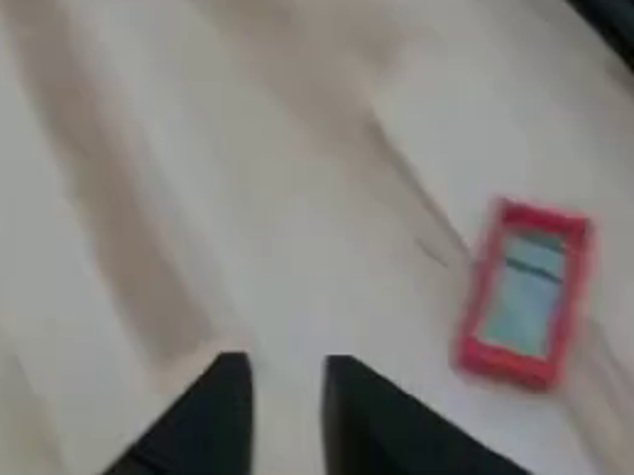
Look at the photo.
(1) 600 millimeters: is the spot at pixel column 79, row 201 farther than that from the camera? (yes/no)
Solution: No
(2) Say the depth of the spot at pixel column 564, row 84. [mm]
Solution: Looks like 339 millimeters.
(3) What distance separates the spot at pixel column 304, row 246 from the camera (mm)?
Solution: The depth is 322 millimeters.
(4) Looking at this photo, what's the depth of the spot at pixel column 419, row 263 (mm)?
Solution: 314 millimeters, roughly.
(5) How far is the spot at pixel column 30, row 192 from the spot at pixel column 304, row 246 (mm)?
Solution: Estimated: 128 millimeters.
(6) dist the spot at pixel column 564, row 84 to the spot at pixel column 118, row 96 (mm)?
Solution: Around 193 millimeters.
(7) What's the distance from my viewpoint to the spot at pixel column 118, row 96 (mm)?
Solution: It's 362 millimeters away.
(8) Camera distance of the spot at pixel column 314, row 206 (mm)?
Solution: 328 millimeters from the camera.
